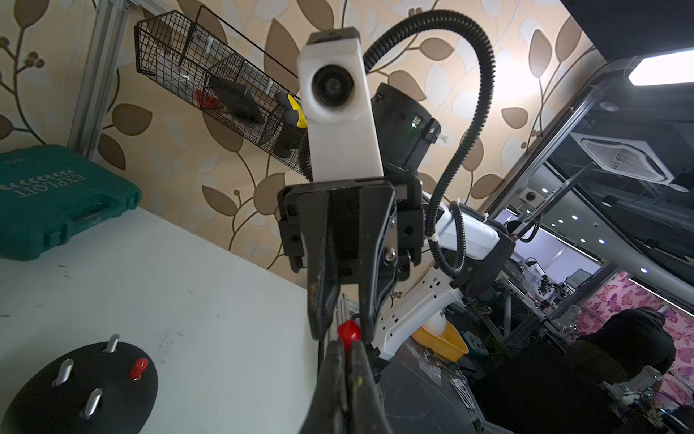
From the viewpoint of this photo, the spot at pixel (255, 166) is 67 cm away.
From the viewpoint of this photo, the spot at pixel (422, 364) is 77 cm away.
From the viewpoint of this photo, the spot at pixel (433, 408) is 65 cm away.
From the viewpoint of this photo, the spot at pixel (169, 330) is 43 cm away.
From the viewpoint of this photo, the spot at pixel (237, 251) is 75 cm away.
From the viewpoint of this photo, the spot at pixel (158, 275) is 50 cm away.
